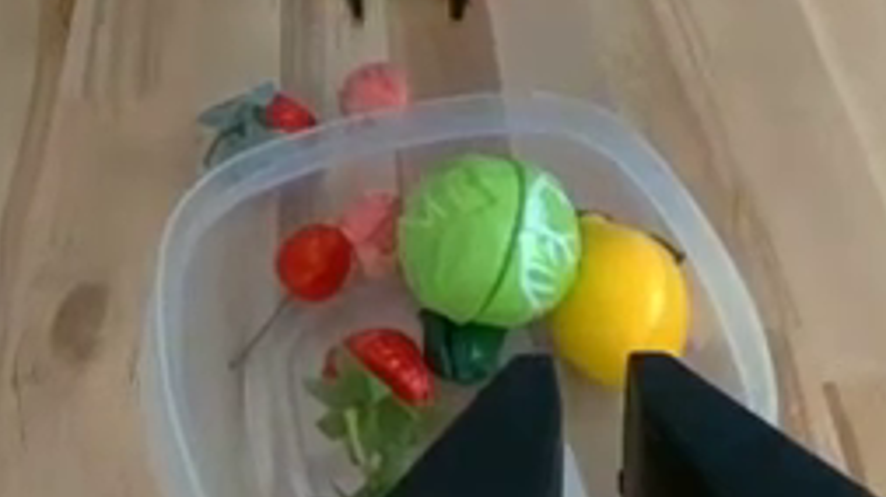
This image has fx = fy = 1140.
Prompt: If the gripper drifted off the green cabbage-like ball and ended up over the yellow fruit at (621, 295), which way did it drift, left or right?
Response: right

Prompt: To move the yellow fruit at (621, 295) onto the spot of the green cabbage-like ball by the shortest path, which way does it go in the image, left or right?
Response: left

